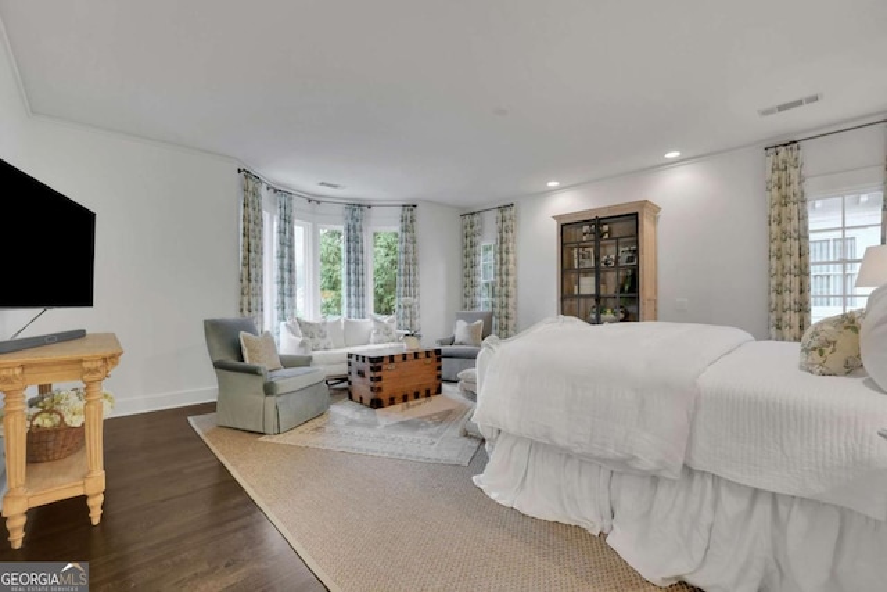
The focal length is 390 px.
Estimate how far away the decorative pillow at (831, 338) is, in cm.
160.8
